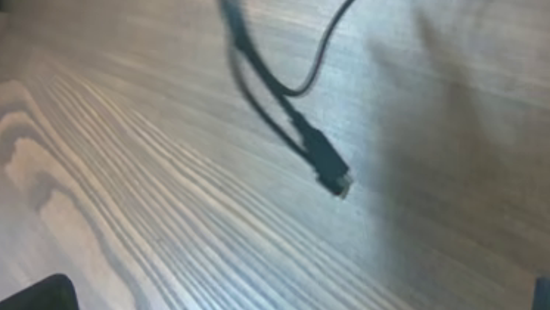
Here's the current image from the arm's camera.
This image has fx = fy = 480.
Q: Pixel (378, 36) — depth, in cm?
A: Pixel (378, 36) sits about 31.2 cm away.
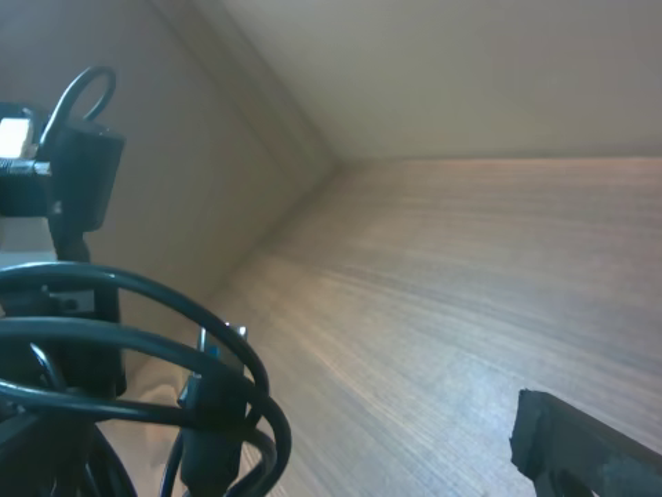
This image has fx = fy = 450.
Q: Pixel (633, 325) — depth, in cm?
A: Pixel (633, 325) sits about 36.1 cm away.
